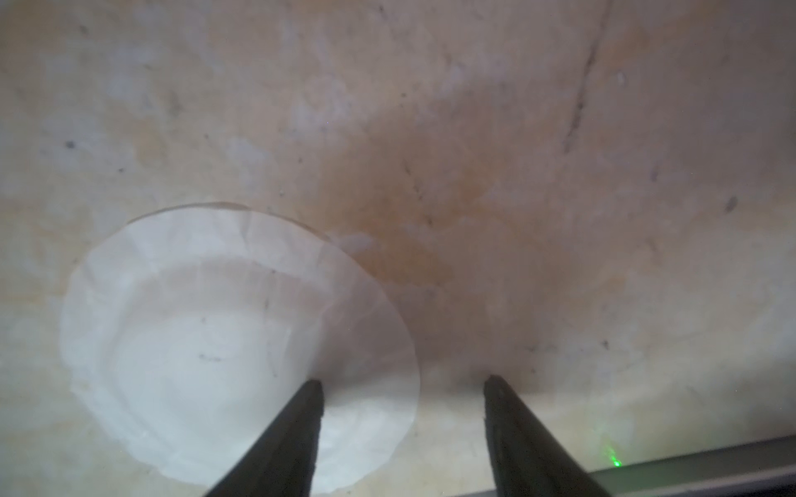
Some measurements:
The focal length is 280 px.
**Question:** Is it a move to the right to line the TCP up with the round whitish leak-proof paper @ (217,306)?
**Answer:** no

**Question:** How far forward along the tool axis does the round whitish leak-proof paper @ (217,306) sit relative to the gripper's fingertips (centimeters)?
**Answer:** 0.8 centimeters

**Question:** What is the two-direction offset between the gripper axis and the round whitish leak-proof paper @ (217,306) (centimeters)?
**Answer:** 6.0 centimeters left, 3.1 centimeters up

